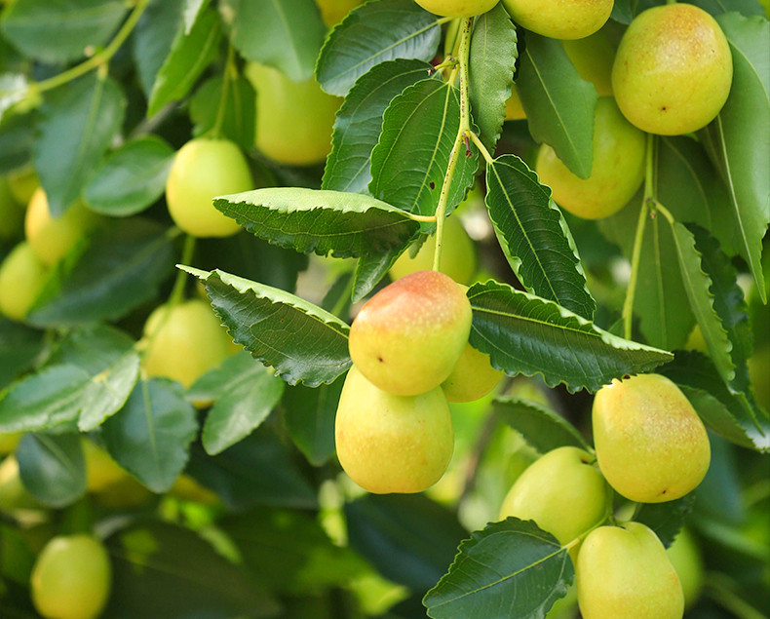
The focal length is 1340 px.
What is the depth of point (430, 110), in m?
0.363
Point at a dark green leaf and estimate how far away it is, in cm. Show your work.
Position in the image: (319, 220)
Endpoints: (213, 203), (414, 232)
Apparent span = sqrt((414 - 213)^2 + (232 - 203)^2) = 203 px
True span: about 5.1 cm
Depth = focal length * true span / apparent span = 1340 * 5.1 / 203 = 33.7 cm
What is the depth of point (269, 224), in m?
0.335
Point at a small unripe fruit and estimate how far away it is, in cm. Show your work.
Position in the image: (673, 69)
Endpoints: (657, 133), (688, 4)
Apparent span = sqrt((688 - 657)^2 + (133 - 4)^2) = 133 px
True span: about 3.7 cm
Depth = focal length * true span / apparent span = 1340 * 3.7 / 133 = 37.3 cm
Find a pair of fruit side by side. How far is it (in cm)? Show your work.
Position in the image: (406, 384)
Endpoints: (381, 491), (434, 271)
Apparent span = sqrt((434 - 381)^2 + (491 - 271)^2) = 226 px
True span: about 5.3 cm
Depth = focal length * true span / apparent span = 1340 * 5.3 / 226 = 31.4 cm
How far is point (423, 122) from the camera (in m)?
0.362
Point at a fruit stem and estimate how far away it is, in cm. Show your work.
Position in the image: (458, 140)
Endpoints: (437, 269), (470, 18)
Apparent span = sqrt((470 - 437)^2 + (269 - 18)^2) = 253 px
True span: about 6.7 cm
Depth = focal length * true span / apparent span = 1340 * 6.7 / 253 = 35.5 cm
